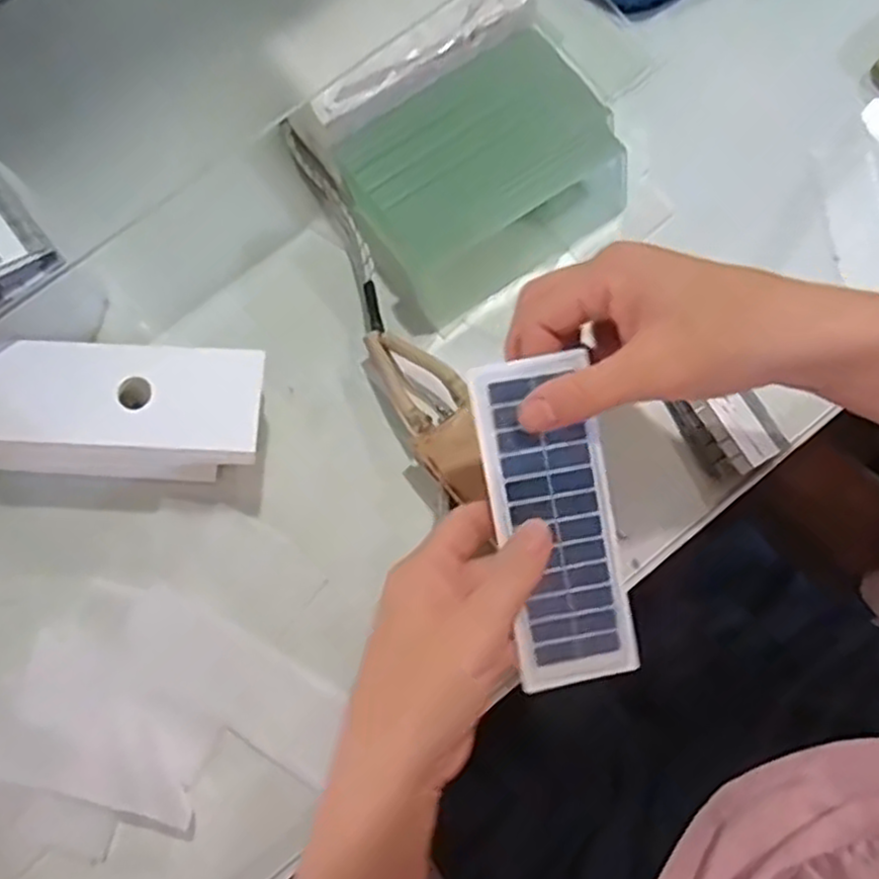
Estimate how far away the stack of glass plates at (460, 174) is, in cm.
43.2
